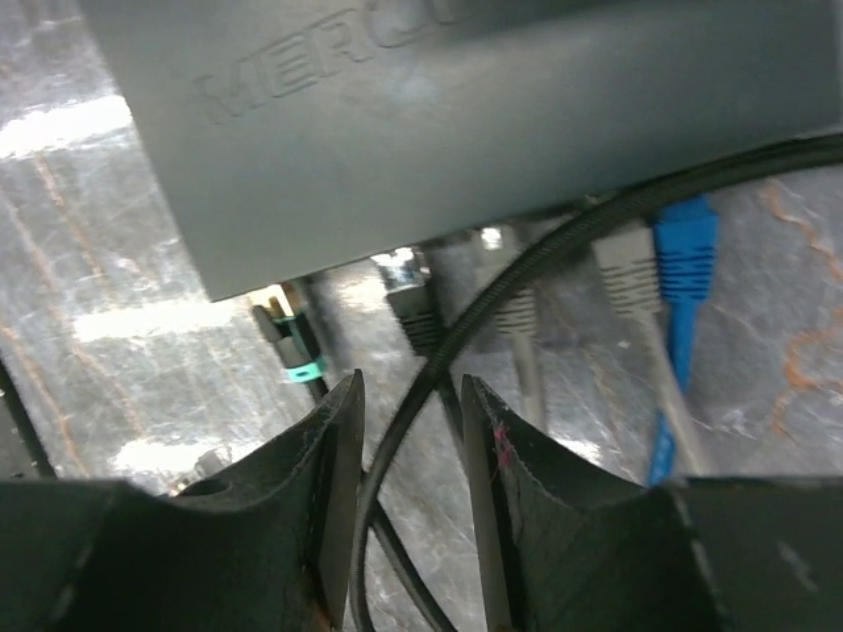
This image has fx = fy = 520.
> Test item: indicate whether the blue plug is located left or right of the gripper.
right
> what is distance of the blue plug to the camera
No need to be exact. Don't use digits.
twelve centimetres
